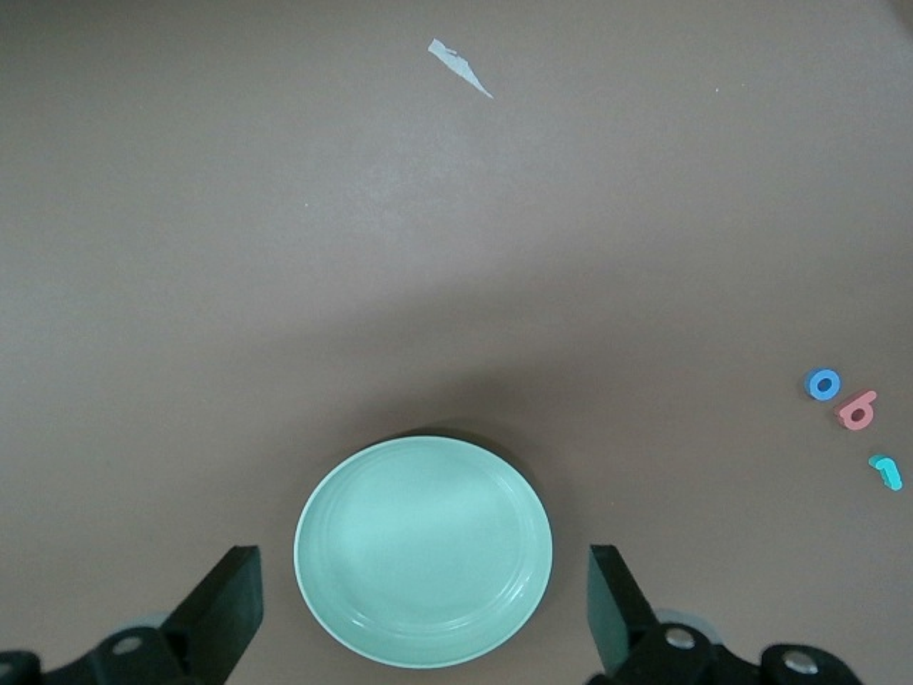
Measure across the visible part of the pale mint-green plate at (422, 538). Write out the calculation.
Actual span ≈ 19.6 cm
Opposite edges: (294, 551), (551, 551)
Span in pixels = 551 - 294 = 257 px
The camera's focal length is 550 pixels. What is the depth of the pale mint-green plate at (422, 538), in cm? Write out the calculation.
Depth = focal length * actual span / span in pixels = 550 * 19.6 / 257 = 41.9 cm
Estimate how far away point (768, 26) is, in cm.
38.0
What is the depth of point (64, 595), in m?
0.444
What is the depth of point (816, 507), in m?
0.454
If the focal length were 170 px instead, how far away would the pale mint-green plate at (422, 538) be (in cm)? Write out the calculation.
Depth = focal length * actual span / span in pixels = 170 * 19.6 / 257 = 13.0 cm
